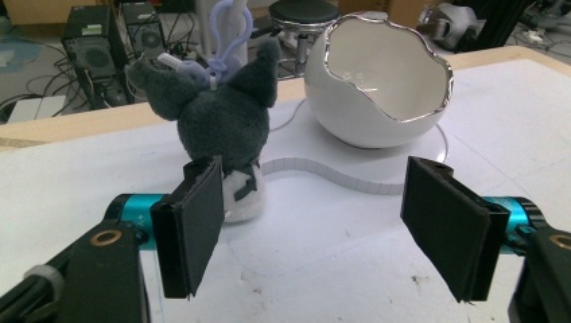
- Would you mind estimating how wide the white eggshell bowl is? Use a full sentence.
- The estimated width of the white eggshell bowl is 4.9 in.
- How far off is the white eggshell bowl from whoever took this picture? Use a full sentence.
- From the viewpoint of this photo, the white eggshell bowl is 12.5 in away.
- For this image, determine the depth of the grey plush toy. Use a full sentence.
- The distance between the lens and the grey plush toy is 7.2 in.
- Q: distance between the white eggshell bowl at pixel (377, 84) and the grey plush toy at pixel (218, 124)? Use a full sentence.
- The 3D distance between the white eggshell bowl and the grey plush toy comes to 8.1 in.
